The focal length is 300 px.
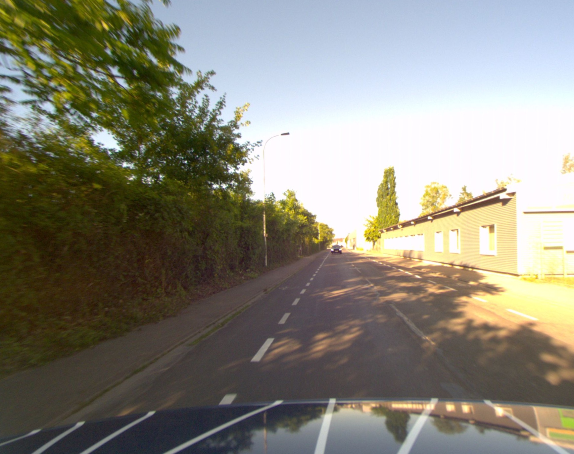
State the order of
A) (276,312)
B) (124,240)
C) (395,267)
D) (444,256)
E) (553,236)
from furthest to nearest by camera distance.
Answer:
1. (395,267)
2. (444,256)
3. (553,236)
4. (276,312)
5. (124,240)

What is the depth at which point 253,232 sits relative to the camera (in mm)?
16536

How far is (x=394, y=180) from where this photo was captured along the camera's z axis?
48.8 m

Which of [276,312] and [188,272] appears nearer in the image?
[276,312]

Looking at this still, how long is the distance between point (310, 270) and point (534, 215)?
515 inches

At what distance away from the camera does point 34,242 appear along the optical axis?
532cm

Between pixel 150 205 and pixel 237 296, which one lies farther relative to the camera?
pixel 237 296

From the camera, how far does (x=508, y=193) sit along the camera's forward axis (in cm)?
1097

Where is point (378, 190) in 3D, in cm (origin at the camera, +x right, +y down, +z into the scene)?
(1594, -616, 4976)

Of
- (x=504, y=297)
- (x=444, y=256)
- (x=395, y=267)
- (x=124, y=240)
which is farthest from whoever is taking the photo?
(x=395, y=267)

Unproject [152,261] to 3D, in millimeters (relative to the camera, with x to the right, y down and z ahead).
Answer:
(-3189, 884, 7982)

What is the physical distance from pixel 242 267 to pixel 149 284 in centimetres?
826

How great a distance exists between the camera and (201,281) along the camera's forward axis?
10.6m

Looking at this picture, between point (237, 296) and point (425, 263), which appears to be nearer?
point (237, 296)

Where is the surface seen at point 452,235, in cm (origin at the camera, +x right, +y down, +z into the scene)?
(1071, 53, 1794)

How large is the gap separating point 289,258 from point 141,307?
2209 cm

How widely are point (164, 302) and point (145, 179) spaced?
365 cm

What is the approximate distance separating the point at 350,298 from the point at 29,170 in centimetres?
787

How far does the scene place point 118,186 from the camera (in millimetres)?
6694

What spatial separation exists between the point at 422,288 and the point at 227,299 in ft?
23.2

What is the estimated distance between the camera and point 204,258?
429 inches

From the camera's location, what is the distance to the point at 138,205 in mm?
7634

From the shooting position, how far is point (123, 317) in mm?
6583
